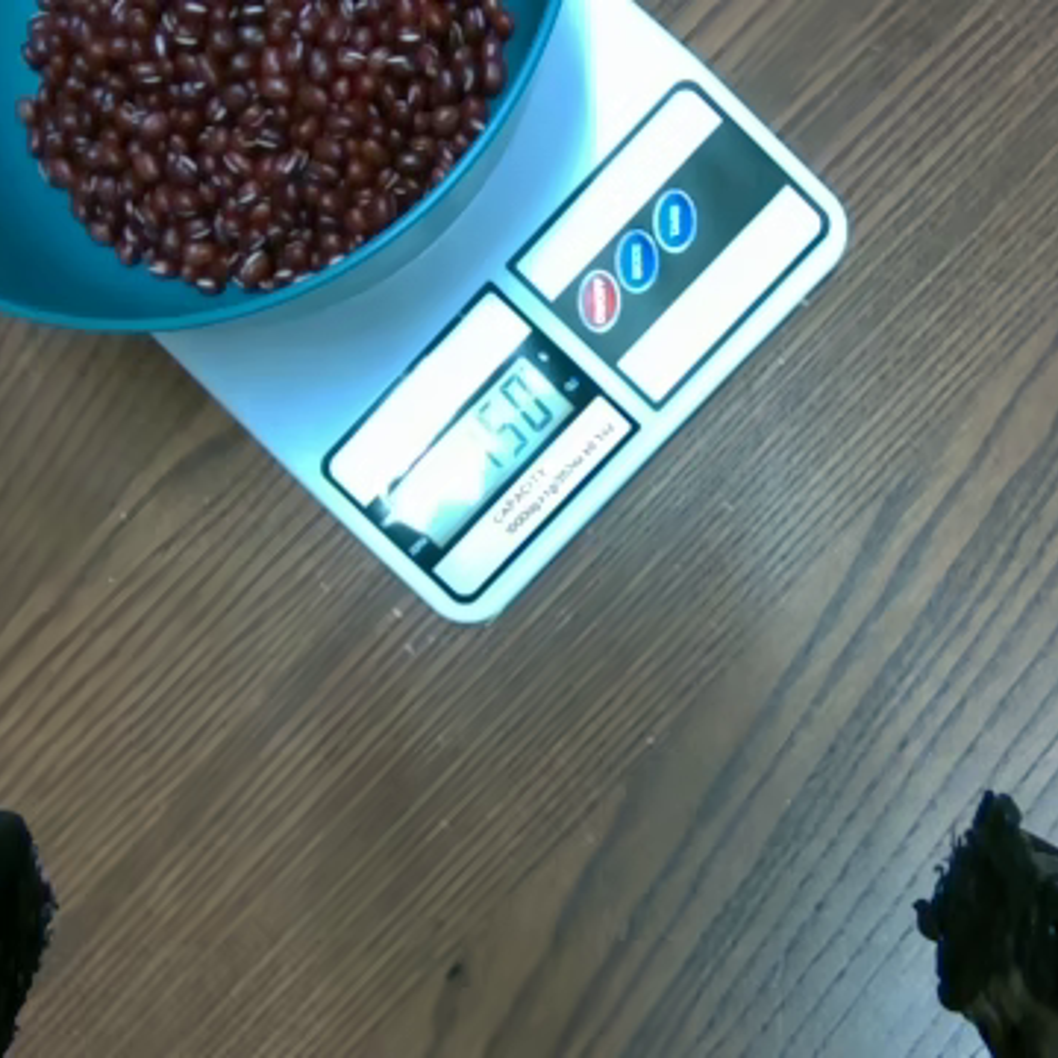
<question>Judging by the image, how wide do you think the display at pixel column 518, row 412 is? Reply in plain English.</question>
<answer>The display at pixel column 518, row 412 is roughly 2 centimeters across.</answer>
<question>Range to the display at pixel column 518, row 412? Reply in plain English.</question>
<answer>The distance between the lens and the display at pixel column 518, row 412 is 25 centimeters.</answer>
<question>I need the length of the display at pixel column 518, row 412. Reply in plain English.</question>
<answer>Judging from the image, the display at pixel column 518, row 412 is about 5 centimeters long.</answer>
